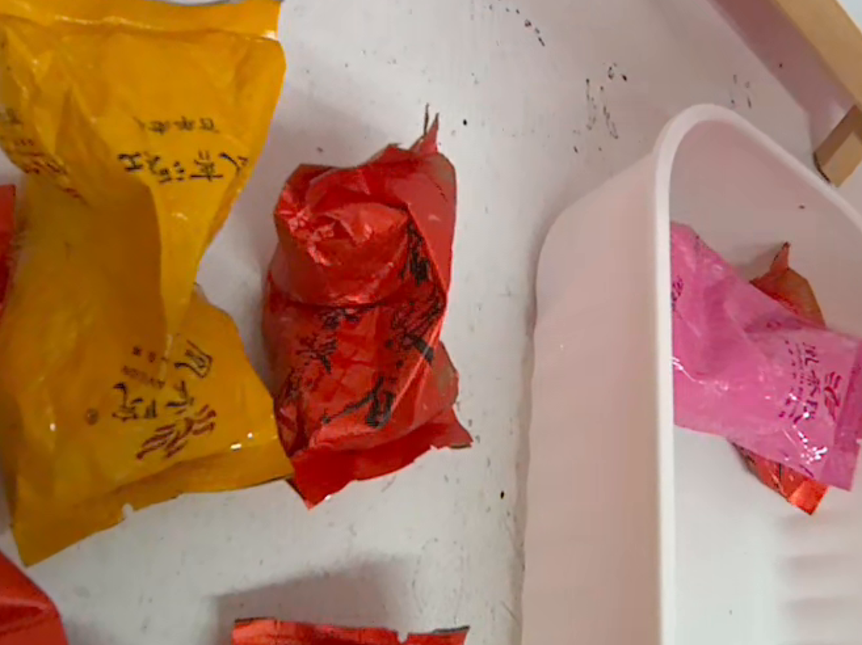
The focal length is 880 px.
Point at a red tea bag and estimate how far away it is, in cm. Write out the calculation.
Pixel: (360, 272)
Edges: (354, 167), (372, 476)
Size in the image = √((372 − 354)² + (476 − 167)²) = 310 px
True size ≈ 6.9 cm
Depth = focal length × true size / size in the image = 880 × 6.9 / 310 = 19.6 cm
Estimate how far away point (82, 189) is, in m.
0.16
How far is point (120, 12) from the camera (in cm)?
15.6
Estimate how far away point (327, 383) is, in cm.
20.2
